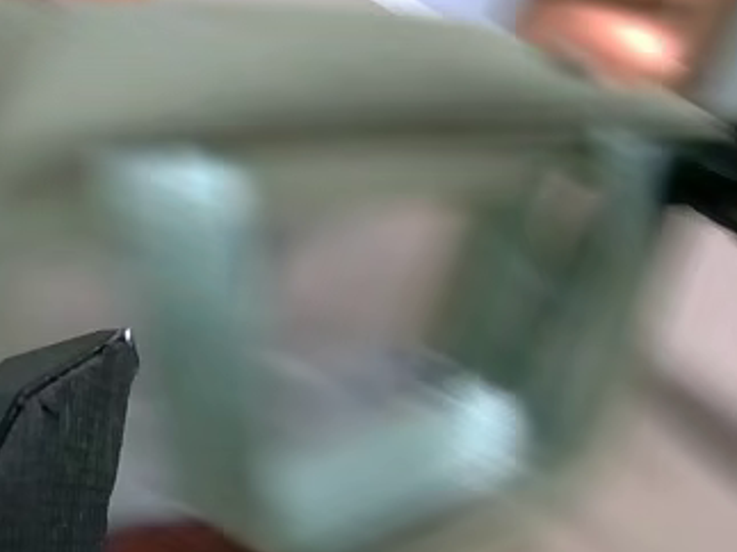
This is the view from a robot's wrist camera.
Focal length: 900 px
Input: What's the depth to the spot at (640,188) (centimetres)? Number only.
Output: 28.5
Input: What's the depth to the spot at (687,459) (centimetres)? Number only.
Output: 41.7
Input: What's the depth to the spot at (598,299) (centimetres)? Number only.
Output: 30.6
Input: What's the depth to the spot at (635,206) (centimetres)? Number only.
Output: 28.8
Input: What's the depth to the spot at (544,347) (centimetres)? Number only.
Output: 32.3
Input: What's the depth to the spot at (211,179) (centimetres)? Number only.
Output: 17.1
